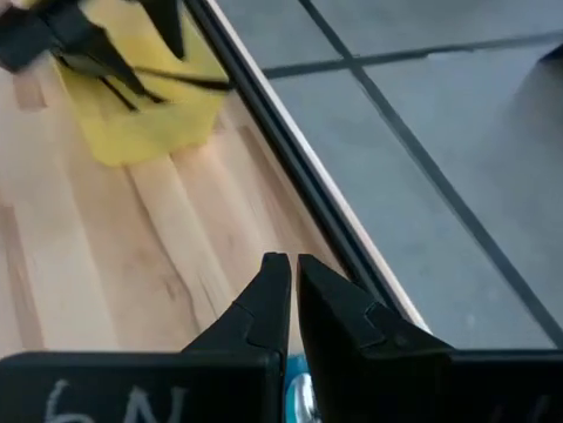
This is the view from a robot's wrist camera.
Along the camera's viewing axis, the spot at pixel <389, 121> is 172 centimetres out.
The picture puts the spot at pixel <529, 111> at a depth of 203 centimetres.
A string stretched from the spot at pixel <80, 342> to the spot at pixel <389, 121> would measure 167 centimetres.
The distance between the lens and the spot at pixel <80, 342> is 25 centimetres.
